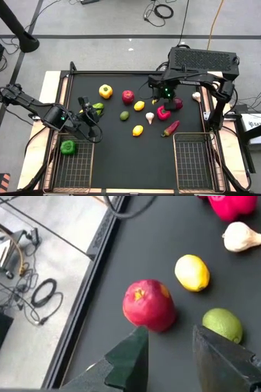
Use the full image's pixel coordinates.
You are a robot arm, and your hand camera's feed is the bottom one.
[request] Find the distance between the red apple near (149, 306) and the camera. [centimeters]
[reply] 35.9 cm
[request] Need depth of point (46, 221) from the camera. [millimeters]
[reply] 3087 mm
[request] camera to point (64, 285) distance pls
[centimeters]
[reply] 223.9 cm
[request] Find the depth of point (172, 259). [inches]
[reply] 18.8 in
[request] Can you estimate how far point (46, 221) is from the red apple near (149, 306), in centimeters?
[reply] 304.8 cm
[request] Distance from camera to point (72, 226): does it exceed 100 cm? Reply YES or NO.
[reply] YES
